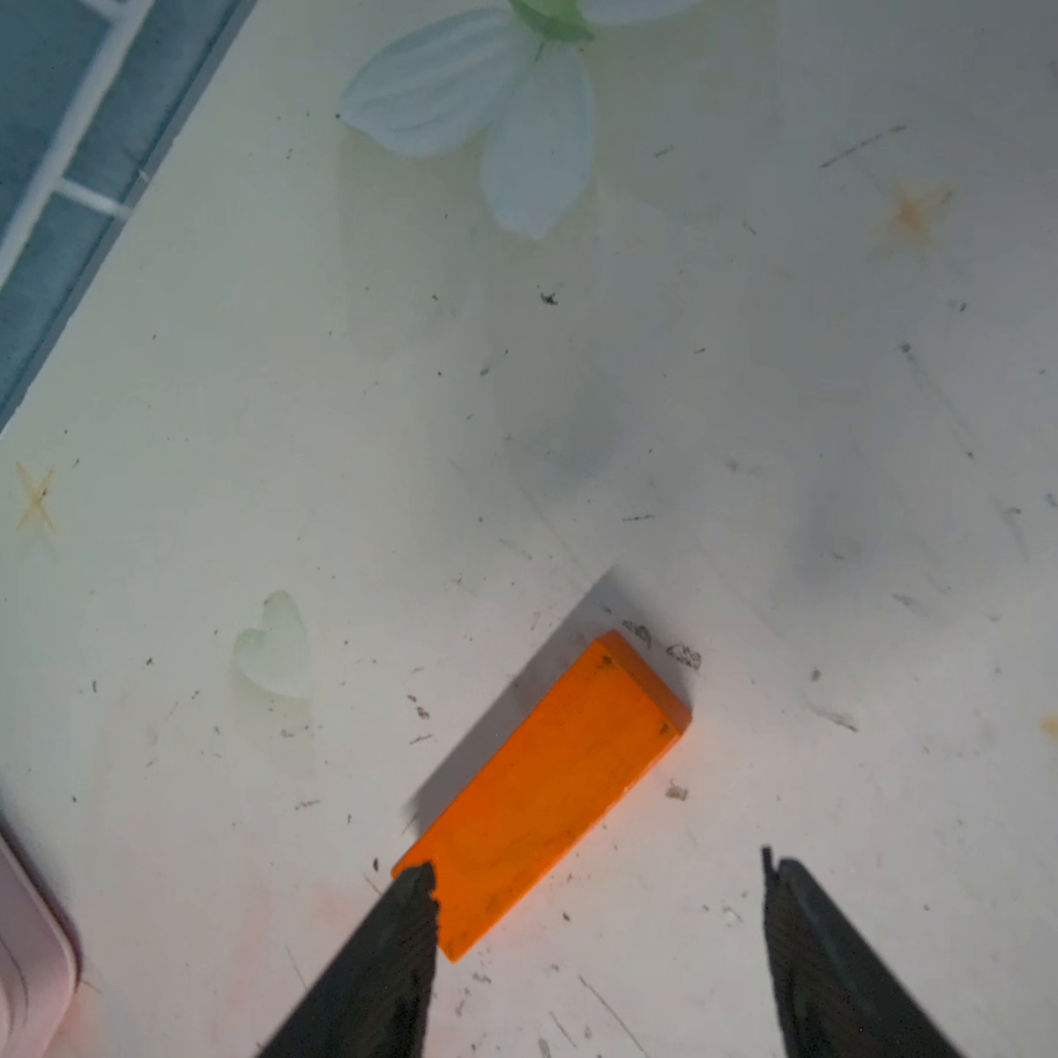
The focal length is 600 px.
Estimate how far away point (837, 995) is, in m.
0.07
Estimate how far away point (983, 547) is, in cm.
12.0
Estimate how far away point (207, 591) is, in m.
0.21
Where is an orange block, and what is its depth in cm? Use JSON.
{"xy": [610, 718], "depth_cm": 13.8}
